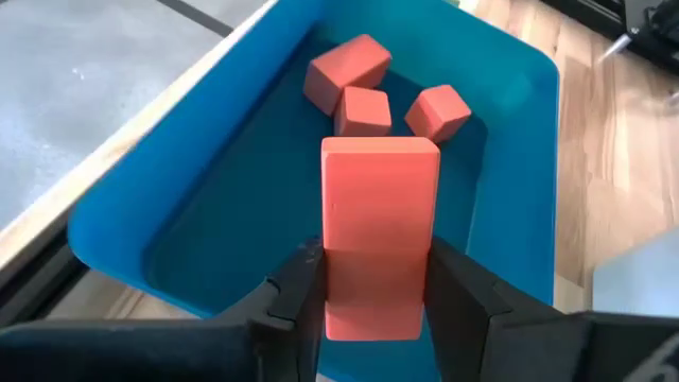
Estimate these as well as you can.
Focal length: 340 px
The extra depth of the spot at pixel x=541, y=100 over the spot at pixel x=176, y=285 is 68 millimetres.
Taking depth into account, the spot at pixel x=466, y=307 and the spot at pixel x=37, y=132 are 1371 millimetres apart.
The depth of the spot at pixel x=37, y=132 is 1034 millimetres.
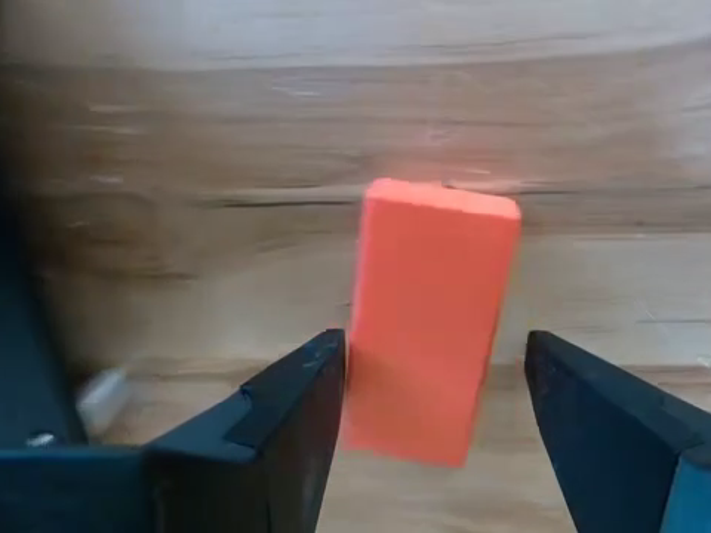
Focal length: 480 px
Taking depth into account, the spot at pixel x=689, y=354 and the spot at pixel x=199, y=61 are 125 millimetres apart.
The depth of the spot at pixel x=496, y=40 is 88 millimetres.
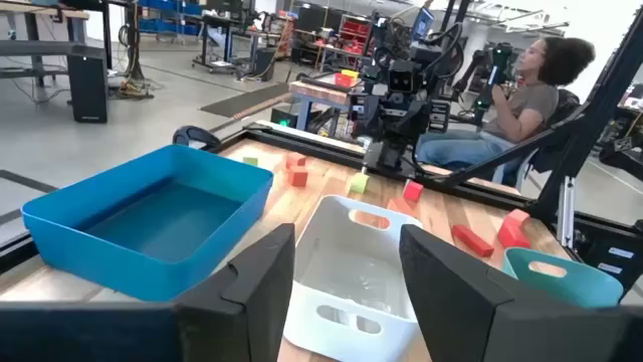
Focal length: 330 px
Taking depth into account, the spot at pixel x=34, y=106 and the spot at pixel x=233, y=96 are 1984 millimetres apart.
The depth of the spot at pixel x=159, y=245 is 401 millimetres.
